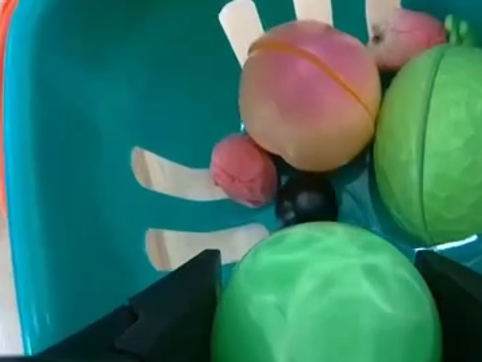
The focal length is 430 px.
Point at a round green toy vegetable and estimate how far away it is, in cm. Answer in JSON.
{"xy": [325, 337], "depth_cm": 7.4}
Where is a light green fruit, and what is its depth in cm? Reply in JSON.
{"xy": [453, 122], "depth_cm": 14.4}
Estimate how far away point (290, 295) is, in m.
0.079
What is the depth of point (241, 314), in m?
0.081
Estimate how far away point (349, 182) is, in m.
0.204
